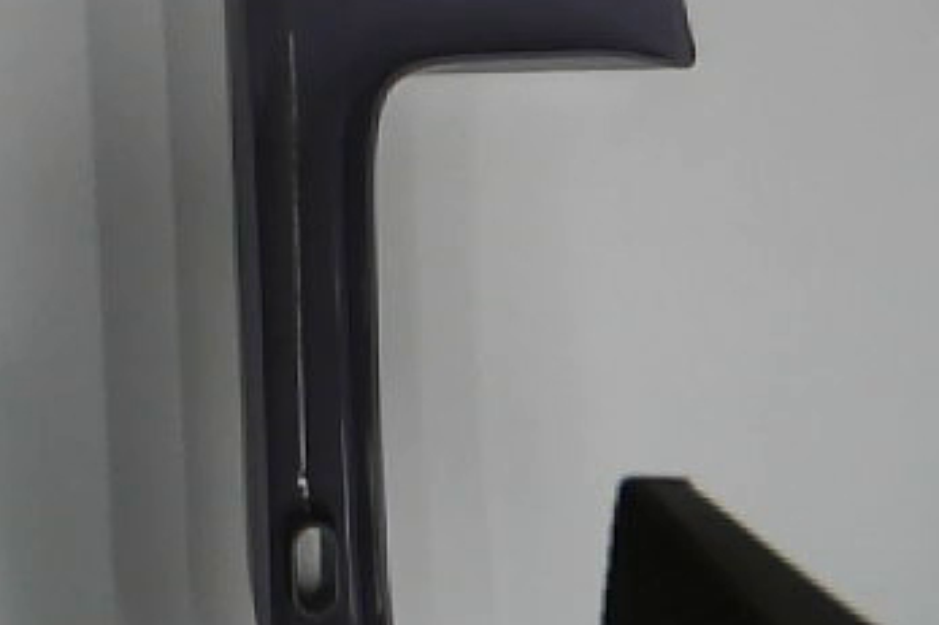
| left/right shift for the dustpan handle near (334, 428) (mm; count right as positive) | +13 |
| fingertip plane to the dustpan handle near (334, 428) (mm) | 172 |
